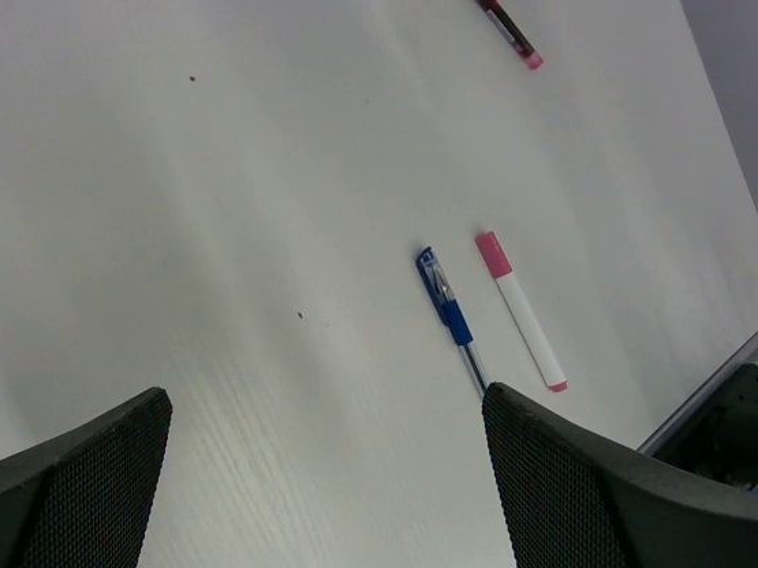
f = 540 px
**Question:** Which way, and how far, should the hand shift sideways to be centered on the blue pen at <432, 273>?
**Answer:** 6.6 cm right

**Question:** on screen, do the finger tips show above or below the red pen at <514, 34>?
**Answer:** below

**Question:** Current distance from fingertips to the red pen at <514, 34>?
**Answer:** about 38.1 cm

